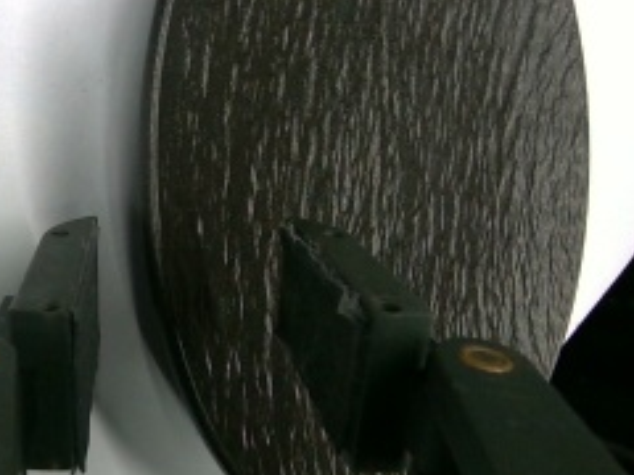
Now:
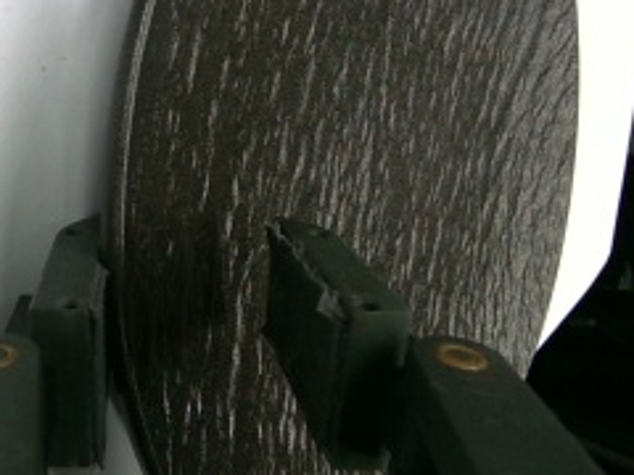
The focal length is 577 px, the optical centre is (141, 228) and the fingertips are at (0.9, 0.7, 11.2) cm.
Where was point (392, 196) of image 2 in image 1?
[404, 177]
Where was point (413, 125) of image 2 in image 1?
[418, 110]
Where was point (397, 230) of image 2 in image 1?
[413, 209]
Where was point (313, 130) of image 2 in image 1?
[320, 122]
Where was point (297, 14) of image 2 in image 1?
[294, 22]
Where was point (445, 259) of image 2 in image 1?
[466, 235]
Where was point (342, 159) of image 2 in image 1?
[351, 146]
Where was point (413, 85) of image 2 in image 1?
[414, 75]
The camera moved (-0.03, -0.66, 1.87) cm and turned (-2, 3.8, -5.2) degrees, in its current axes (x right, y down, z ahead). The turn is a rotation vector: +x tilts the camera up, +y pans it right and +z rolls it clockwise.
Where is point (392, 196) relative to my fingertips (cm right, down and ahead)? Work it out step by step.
In image 1: (404, 177)
Lens distortion: small
Corrected for the turn = (404, 177) rotated by (2, -3.8, 5.2) degrees = (364, 180)
Disparity in x = 364 − 392 = -28 px
Pixels from centre = 364 − 141 = 223 px
Depth = (focal length × move right − pixels from centre × move ahead) ÷ disparity = (577 × (-0.03) − 223 × 1.87) ÷ (-28) = (-17.31 − 417.01) ÷ (-28) = -434.32 ÷ (-28) = 15.5 cm
Right of the camera = (x − centre x) × depth ÷ focal length = (392 − 141) × 15.5 ÷ 577 = 6.7 cm
Down from the camera = (y − centre y) × depth ÷ focal length = (196 − 228) × 15.5 ÷ 577 = -0.9 cm
Offset = (right, down, depth) − fingertips = (6.7, -0.9, 15.5) − (0.9, 0.7, 11.2) = (5.8, -1.6, 4.3) cm
Is that point where the fingertips would close? no
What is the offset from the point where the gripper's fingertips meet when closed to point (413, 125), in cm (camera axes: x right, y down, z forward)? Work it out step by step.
In image 1: (418, 110)
Lens distortion: small
Corrected for the turn = (418, 110) rotated by (2, -3.8, 5.2) degrees = (384, 116)
Disparity in x = 384 − 413 = -29 px
Pixels from centre = 384 − 141 = 243 px
Depth = (focal length × move right − pixels from centre × move ahead) ÷ disparity = (577 × (-0.03) − 243 × 1.87) ÷ (-29) = (-17.31 − 454.41) ÷ (-29) = -471.72 ÷ (-29) = 16.3 cm
Right of the camera = (x − centre x) × depth ÷ focal length = (413 − 141) × 16.3 ÷ 577 = 7.7 cm
Down from the camera = (y − centre y) × depth ÷ focal length = (125 − 228) × 16.3 ÷ 577 = -2.9 cm
Offset = (right, down, depth) − fingertips = (7.7, -2.9, 16.3) − (0.9, 0.7, 11.2) = (6.8, -3.6, 5.1) cm
Is that point where the fingertips would close? no
